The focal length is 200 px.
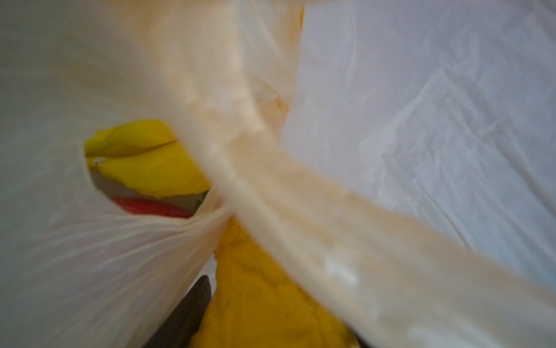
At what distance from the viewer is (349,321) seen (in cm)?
7.0

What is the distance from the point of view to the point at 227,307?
0.066 m

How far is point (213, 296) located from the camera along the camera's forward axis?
0.237 ft

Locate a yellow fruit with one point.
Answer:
(259, 307)

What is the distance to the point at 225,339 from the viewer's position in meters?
0.060

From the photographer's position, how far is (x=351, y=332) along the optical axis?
0.209 ft

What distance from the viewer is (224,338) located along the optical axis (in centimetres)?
6.0

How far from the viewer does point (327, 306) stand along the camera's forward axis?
7.3 centimetres
